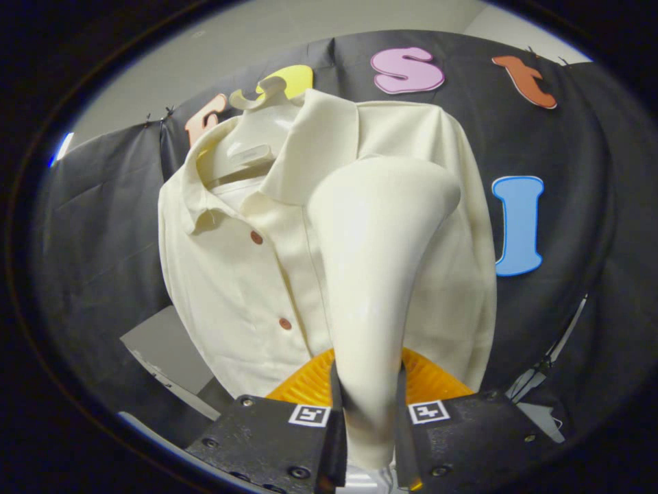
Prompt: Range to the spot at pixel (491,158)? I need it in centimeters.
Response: 40.4 centimeters

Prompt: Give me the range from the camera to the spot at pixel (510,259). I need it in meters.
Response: 0.435 meters

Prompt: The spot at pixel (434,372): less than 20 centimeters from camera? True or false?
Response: True

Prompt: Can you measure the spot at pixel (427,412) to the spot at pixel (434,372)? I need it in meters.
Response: 0.039 meters

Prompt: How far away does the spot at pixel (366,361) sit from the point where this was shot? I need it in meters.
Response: 0.094 meters

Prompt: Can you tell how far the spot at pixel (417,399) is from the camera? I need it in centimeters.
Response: 6.8 centimeters

